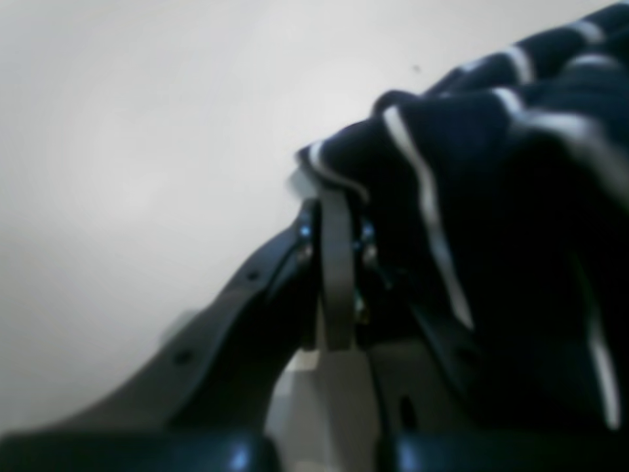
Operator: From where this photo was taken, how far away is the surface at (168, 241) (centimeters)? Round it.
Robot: 12 cm
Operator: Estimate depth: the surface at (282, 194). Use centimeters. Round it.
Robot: 12 cm
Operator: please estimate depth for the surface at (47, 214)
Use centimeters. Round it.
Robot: 12 cm
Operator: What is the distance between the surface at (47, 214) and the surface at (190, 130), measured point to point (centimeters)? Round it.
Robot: 5 cm
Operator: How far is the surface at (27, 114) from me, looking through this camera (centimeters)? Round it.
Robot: 11 cm
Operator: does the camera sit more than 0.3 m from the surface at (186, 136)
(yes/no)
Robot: No
